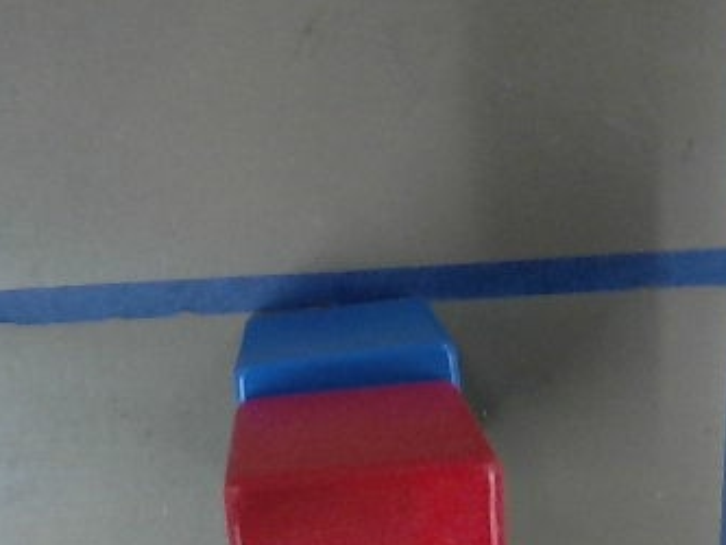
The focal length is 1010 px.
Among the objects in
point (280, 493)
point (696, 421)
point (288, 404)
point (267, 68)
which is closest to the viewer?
point (280, 493)

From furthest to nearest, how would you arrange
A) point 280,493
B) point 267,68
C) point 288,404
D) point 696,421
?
1. point 696,421
2. point 267,68
3. point 288,404
4. point 280,493

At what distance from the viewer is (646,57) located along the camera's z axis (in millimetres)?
262

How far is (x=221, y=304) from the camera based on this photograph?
266mm

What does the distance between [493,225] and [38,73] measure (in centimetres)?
12.2

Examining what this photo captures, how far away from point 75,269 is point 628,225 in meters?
0.146

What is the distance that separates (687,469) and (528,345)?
0.059 metres

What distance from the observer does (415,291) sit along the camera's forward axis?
0.269 meters

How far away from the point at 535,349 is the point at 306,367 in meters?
0.079

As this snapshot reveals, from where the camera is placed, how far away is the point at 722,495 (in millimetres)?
286

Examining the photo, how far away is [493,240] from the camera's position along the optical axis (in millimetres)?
268

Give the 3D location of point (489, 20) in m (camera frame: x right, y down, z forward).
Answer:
(0.031, -0.062, 0.257)

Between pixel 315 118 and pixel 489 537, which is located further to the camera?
pixel 315 118

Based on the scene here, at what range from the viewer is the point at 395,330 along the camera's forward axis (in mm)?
236

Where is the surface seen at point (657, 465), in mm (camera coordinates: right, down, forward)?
(82, 54, 283)

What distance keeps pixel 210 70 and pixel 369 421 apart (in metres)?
0.105

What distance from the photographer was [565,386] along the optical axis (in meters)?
0.276

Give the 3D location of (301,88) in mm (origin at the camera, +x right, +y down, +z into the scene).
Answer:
(-16, -46, 257)

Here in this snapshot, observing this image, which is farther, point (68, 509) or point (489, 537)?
point (68, 509)

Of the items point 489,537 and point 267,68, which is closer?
point 489,537

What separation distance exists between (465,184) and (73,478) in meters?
0.133

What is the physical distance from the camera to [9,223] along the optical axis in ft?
0.848

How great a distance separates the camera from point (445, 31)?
0.257 metres
